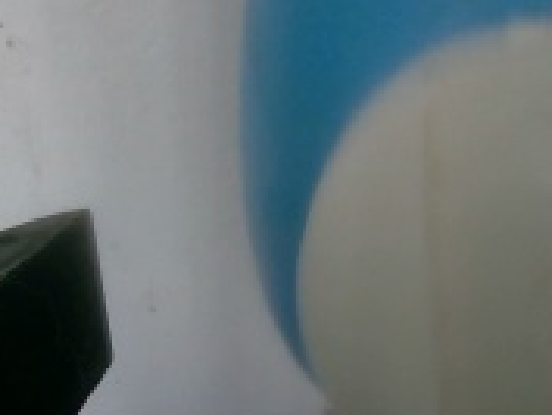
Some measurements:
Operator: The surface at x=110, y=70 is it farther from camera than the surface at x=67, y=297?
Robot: yes
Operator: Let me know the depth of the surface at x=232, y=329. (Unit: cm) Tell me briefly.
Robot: 29.7cm.
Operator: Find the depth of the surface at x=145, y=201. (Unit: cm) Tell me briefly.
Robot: The depth is 28.7cm.
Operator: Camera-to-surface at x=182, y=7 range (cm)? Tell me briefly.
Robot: It's about 26.4cm away.
